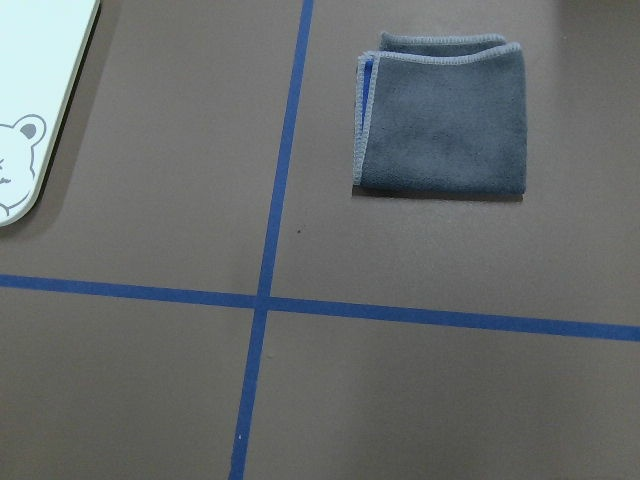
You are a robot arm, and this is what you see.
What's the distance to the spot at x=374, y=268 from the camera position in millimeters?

339 mm

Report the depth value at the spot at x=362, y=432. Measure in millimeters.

308 mm

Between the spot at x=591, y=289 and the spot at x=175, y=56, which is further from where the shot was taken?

the spot at x=175, y=56

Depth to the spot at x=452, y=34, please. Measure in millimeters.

388 mm

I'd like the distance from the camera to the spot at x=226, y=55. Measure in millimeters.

413 mm

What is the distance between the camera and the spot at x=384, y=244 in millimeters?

343 mm

